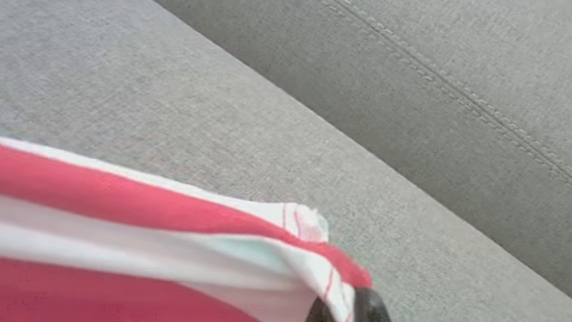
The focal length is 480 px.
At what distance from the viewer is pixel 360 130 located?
1.172 ft

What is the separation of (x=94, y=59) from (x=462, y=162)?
0.238m

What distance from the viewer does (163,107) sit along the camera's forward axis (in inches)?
8.03

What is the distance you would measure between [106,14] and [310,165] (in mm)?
111

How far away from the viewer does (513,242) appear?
330mm

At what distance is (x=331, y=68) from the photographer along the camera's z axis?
1.163 feet

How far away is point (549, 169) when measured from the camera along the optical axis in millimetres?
312

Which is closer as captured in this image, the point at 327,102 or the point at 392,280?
the point at 392,280

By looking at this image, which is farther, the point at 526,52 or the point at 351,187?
the point at 526,52

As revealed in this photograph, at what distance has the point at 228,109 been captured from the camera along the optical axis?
220 mm

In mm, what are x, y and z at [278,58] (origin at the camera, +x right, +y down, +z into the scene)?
(-4, -72, 369)

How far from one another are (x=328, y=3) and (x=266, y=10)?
0.045 metres

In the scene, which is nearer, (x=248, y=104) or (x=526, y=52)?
(x=248, y=104)

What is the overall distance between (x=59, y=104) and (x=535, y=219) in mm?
296

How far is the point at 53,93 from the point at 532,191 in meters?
0.287

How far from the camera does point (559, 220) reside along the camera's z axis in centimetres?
31.3

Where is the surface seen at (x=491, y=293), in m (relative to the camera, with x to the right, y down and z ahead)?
(0.091, 0.057, 0.195)

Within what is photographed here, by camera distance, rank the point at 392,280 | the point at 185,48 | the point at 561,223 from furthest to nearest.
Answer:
the point at 561,223, the point at 185,48, the point at 392,280

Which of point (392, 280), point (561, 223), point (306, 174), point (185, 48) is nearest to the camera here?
point (392, 280)

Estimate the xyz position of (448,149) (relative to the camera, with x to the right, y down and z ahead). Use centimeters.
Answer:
(11.4, -0.9, 33.4)

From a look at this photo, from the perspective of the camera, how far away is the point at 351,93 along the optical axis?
35.4cm

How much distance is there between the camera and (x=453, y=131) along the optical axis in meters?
0.331

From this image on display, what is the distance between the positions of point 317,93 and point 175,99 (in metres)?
0.169
